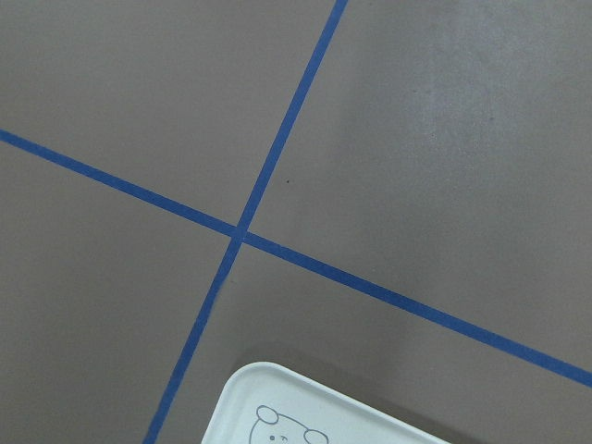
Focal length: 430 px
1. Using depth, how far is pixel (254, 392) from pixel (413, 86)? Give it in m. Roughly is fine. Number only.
0.28
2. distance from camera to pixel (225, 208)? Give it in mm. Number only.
368
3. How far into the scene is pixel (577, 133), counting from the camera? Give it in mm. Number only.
341
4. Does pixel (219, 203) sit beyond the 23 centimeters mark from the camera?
yep
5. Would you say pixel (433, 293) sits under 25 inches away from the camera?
yep
